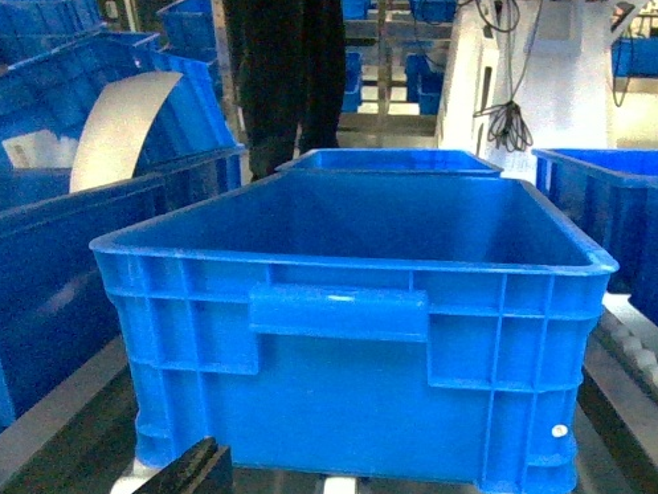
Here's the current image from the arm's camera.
**Question:** Distance from the jaw tips to the blue bin located at 359,325 along the approach axis?
A: 75.9 cm B: 29.1 cm C: 47.0 cm D: 18.0 cm
**Answer:** D

**Question:** State the lateral offset of the blue bin located at 359,325 with respect to the gripper tips.
A: 3.3 cm left B: 3.3 cm right
**Answer:** A

